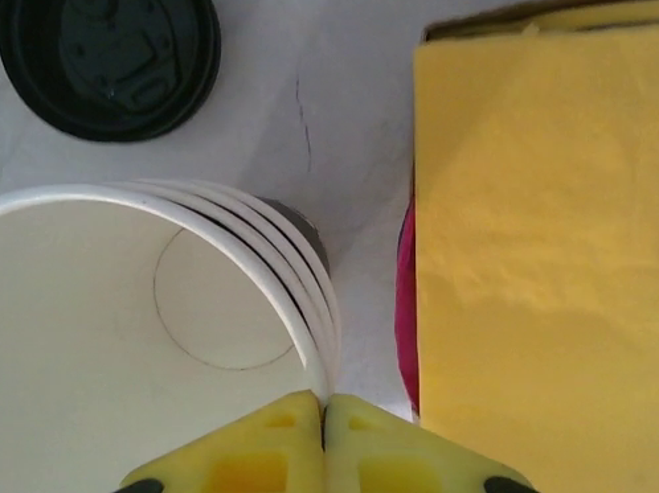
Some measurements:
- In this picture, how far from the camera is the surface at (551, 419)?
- Approximately 19.0 centimetres.
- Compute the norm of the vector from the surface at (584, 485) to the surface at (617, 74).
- Just about 14.5 centimetres.
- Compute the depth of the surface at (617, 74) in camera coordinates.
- 16.2 centimetres, roughly.
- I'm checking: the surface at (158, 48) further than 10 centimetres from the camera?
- yes
